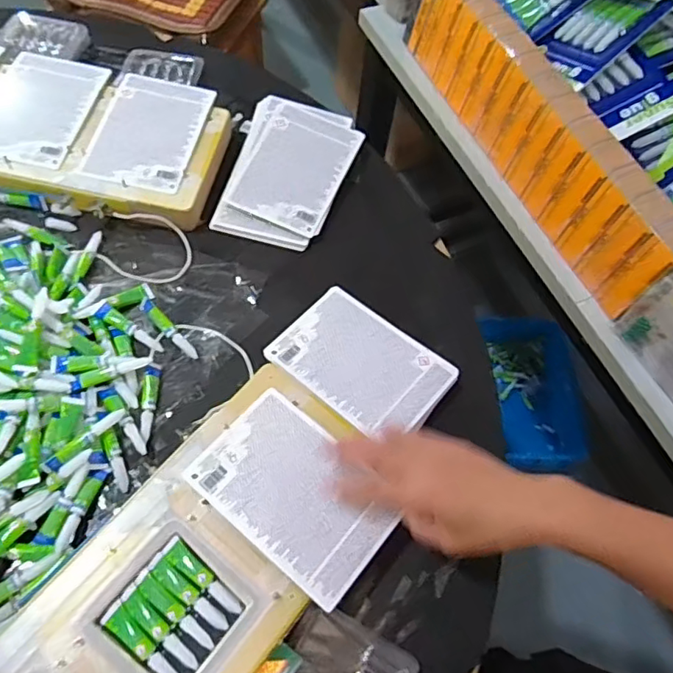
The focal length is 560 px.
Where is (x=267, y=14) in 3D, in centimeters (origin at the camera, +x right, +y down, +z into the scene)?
(-26.2, -122.4, 214.3)

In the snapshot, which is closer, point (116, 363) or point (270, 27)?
point (116, 363)

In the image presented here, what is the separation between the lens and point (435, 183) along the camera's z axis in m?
1.559

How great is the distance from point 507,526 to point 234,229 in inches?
17.18

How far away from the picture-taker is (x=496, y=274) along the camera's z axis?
1.556 meters

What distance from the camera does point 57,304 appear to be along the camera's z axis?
55.3cm

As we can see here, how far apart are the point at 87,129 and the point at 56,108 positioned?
4.7 centimetres

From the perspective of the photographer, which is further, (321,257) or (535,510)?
(321,257)

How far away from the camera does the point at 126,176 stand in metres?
0.633

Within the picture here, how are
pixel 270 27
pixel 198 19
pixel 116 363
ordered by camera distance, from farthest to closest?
pixel 270 27 > pixel 198 19 > pixel 116 363

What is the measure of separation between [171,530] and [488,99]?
2.042 ft

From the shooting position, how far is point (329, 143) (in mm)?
701

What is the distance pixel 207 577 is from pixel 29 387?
0.796 ft

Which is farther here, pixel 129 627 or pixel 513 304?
pixel 513 304

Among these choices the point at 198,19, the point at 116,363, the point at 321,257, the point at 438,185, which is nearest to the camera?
the point at 116,363

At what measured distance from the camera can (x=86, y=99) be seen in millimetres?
674

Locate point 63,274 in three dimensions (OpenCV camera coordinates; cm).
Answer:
(-28.8, -6.5, 59.8)

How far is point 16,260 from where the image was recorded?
0.593 m

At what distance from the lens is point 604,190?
0.602m

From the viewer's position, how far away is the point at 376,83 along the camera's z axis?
3.169ft

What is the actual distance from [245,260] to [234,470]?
25.5cm

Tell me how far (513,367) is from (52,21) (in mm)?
1222

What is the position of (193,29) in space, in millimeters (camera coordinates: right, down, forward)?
(-263, -565, 1040)
